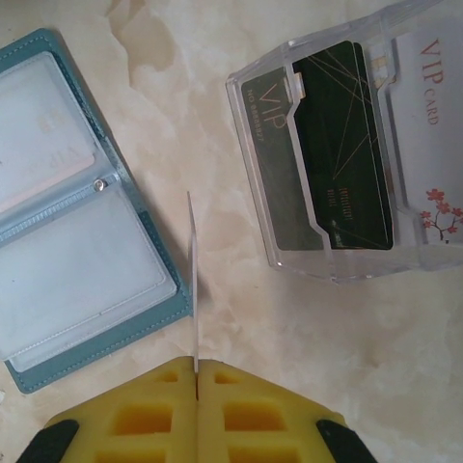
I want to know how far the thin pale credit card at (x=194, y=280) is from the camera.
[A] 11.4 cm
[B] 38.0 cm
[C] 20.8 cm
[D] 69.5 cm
[C] 20.8 cm
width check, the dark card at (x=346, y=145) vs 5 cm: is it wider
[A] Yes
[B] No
[B] No
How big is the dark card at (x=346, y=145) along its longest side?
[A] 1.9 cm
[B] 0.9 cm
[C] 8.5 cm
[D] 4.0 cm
[C] 8.5 cm
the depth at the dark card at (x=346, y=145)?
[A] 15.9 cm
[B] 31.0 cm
[A] 15.9 cm
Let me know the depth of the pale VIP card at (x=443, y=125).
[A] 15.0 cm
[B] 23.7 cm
[A] 15.0 cm
